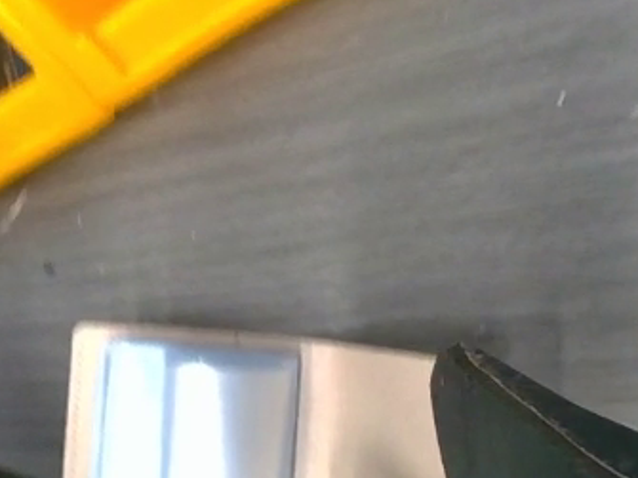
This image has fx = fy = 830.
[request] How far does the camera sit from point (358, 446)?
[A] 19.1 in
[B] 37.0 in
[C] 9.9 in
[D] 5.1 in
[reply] [C] 9.9 in
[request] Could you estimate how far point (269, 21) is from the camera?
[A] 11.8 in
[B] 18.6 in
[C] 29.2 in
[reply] [A] 11.8 in
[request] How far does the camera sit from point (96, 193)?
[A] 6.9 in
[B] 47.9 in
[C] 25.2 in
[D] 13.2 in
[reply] [D] 13.2 in
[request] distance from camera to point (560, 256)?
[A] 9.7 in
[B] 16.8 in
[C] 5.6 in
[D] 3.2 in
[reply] [A] 9.7 in
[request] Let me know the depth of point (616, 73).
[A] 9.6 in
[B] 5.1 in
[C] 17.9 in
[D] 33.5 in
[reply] [A] 9.6 in
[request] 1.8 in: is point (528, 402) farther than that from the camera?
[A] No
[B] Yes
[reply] [B] Yes
